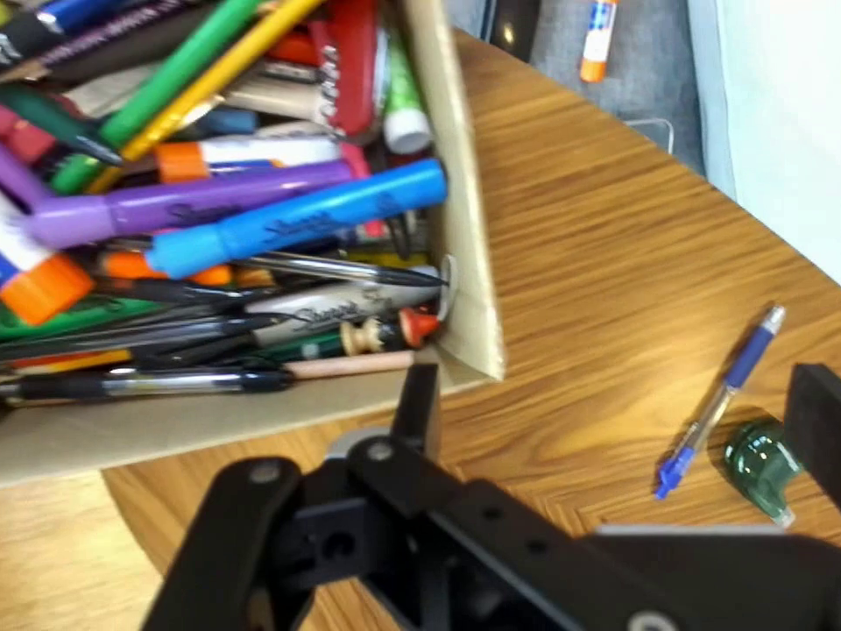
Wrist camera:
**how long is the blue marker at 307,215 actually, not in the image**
About 12.2 cm

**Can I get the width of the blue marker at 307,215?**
About 1.8 cm

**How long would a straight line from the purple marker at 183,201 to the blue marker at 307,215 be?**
About 4.6 cm

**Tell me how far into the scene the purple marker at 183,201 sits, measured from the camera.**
About 25.0 cm

